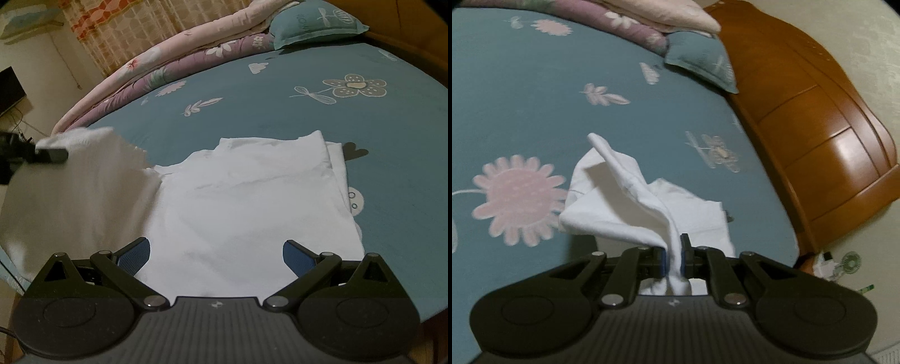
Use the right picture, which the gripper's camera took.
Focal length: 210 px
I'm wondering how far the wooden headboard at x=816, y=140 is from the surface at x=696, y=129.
I'd say 53.9 cm.

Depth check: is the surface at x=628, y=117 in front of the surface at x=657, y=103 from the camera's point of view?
yes

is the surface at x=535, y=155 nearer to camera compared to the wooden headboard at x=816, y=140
yes

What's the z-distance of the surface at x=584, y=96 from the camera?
Somewhere near 39.1 cm.

